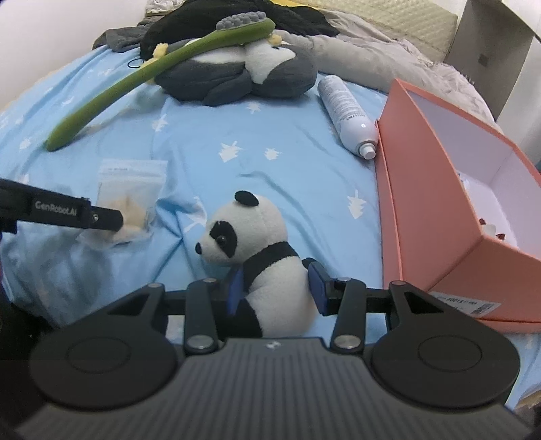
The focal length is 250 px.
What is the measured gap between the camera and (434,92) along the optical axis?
54.4cm

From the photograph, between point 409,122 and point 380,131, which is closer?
point 409,122

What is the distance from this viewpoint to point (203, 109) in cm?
37.7

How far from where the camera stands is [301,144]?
356mm

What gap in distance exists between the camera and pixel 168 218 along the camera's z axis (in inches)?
8.43

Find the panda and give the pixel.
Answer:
(264, 250)

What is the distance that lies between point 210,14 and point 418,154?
609 millimetres

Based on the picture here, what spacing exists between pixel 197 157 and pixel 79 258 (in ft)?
0.60

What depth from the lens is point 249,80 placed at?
0.39 meters

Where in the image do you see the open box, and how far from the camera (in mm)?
[440,189], 160 mm

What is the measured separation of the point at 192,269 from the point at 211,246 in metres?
0.06

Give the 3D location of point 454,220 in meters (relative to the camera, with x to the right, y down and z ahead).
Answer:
(0.116, 0.007, 0.133)

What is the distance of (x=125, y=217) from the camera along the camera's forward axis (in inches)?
8.08

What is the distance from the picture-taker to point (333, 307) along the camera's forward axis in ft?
0.31

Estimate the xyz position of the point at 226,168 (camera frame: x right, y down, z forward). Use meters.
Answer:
(-0.058, -0.050, 0.291)

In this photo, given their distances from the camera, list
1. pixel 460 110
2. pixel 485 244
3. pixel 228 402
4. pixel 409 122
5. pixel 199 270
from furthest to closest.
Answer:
1. pixel 460 110
2. pixel 409 122
3. pixel 199 270
4. pixel 485 244
5. pixel 228 402

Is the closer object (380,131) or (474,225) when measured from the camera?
(474,225)

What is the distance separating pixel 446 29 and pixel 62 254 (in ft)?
7.51

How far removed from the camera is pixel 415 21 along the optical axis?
123.0 cm
